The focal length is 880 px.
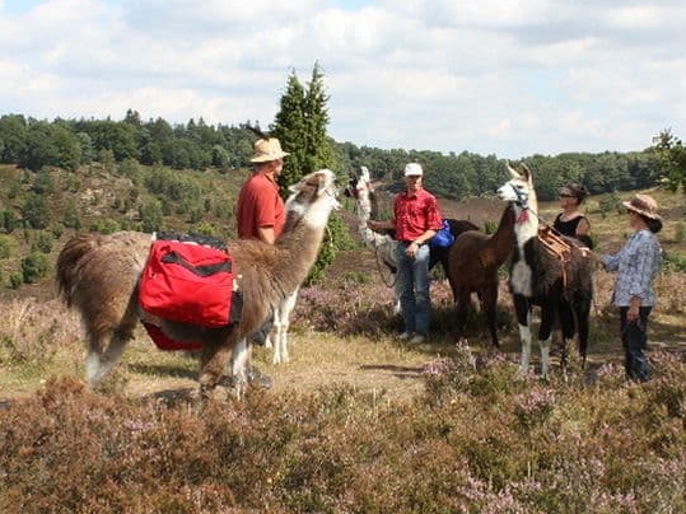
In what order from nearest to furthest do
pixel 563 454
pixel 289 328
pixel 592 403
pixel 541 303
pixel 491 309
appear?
pixel 563 454 < pixel 592 403 < pixel 541 303 < pixel 491 309 < pixel 289 328

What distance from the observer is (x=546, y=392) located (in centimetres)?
753

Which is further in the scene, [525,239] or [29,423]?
[525,239]

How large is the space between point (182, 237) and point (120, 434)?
74.1 inches

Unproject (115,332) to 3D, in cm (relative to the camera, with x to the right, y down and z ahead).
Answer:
(-190, 63, 742)

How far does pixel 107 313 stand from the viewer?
7325 millimetres

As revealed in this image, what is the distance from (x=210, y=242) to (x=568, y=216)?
483cm

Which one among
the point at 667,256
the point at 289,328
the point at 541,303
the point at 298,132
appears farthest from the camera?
the point at 667,256

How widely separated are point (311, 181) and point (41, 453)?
12.1ft

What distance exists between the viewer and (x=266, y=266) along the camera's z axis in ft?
25.9

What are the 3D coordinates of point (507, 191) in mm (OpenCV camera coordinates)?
(1788, -713, 9474)

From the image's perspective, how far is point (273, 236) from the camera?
8767 millimetres

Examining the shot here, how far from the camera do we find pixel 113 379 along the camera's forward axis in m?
7.89

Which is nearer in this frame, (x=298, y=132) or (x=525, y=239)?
(x=525, y=239)

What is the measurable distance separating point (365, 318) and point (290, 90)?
13.3m

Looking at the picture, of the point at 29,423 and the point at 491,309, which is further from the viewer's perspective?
the point at 491,309

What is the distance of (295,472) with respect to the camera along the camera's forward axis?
6.08 metres

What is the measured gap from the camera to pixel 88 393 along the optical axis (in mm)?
7177

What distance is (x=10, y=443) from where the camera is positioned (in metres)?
6.24

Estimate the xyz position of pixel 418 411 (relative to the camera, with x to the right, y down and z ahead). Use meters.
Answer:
(0.65, 1.34, 7.58)

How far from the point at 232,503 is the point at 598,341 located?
8.73 meters

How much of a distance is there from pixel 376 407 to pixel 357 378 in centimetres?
268

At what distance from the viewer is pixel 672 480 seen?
5.82m
